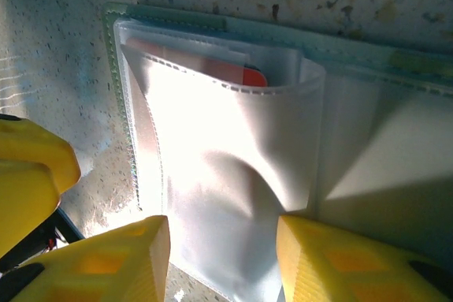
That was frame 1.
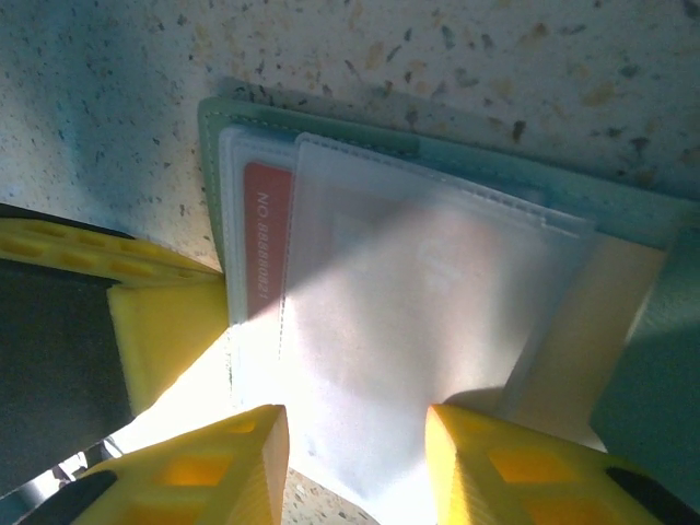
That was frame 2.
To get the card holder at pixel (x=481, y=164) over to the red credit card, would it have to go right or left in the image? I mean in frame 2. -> Left.
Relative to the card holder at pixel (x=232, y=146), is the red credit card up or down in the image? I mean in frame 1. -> Up.
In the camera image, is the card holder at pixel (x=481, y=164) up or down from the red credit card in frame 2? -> Up.
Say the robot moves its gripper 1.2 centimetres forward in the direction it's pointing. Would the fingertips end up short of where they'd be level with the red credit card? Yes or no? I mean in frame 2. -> Yes.
